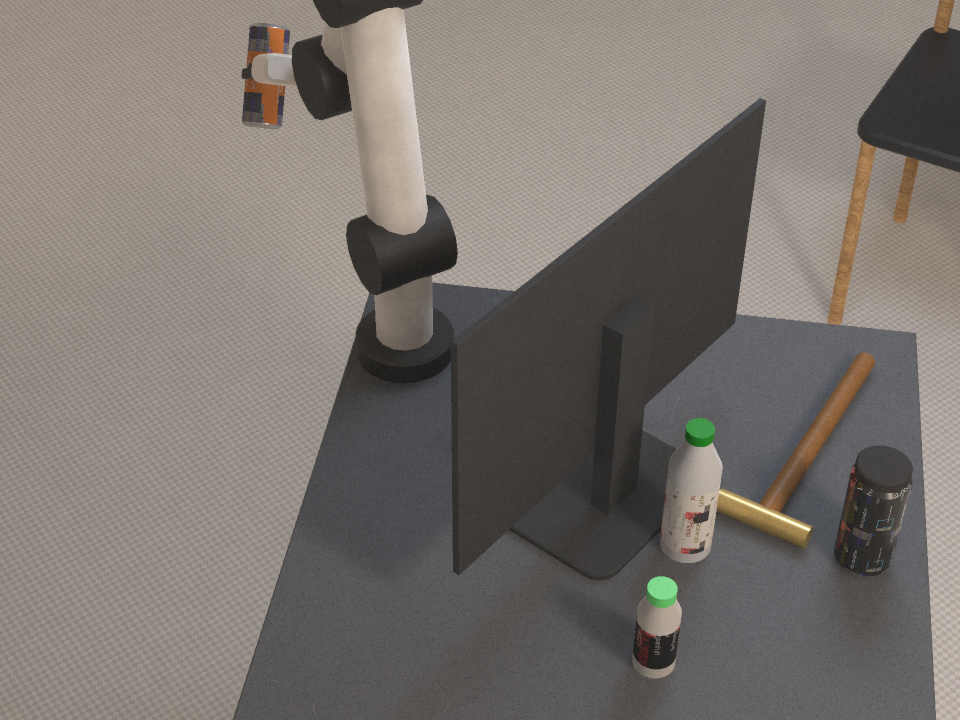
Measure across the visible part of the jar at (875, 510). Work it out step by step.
Real size: about 6.2 cm
Edges: (844, 503), (902, 517)
Apparent size = sqrt((902 - 844)^2 + (517 - 503)^2) = 60 px
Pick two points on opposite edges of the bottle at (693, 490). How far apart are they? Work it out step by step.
Real size: about 5.5 cm
Edges: (666, 487), (718, 493)
Apparent size = sqrt((718 - 666)^2 + (493 - 487)^2) = 52 px
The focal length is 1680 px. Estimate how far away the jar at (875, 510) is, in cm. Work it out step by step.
Distance = focal length * real size / apparent size = 1680 * 6.2 / 60 = 173.6 cm
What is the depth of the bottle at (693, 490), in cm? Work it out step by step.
Distance = focal length * real size / apparent size = 1680 * 5.5 / 52 = 177.7 cm
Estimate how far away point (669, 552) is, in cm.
185.1
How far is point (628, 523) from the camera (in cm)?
188.0
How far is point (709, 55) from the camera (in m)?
4.026
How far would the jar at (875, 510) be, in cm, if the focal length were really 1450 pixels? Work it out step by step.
Distance = focal length * real size / apparent size = 1450 * 6.2 / 60 = 149.8 cm
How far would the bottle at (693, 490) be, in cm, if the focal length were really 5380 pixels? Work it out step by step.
Distance = focal length * real size / apparent size = 5380 * 5.5 / 52 = 569.0 cm
